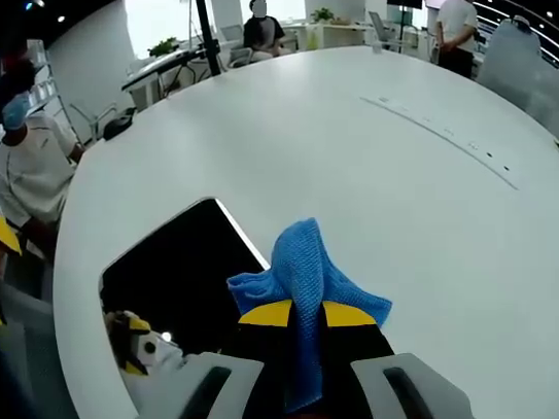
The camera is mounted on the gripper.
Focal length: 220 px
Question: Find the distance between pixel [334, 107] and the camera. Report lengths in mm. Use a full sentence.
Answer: Measured from the camera, pixel [334, 107] is 302 mm away.

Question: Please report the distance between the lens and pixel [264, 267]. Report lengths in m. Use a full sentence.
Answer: The z-distance from the camera to pixel [264, 267] is 0.150 m.

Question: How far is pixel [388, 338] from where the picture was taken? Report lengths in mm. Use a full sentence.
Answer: The camera is separated from pixel [388, 338] by 108 mm.

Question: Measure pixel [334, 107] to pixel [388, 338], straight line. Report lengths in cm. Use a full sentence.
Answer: Taking depth into account, pixel [334, 107] and pixel [388, 338] are 31.0 cm apart.

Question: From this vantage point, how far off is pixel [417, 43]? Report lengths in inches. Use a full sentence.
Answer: Pixel [417, 43] has a depth from the camera of 114.5 in.

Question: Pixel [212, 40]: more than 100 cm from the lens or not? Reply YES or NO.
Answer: NO

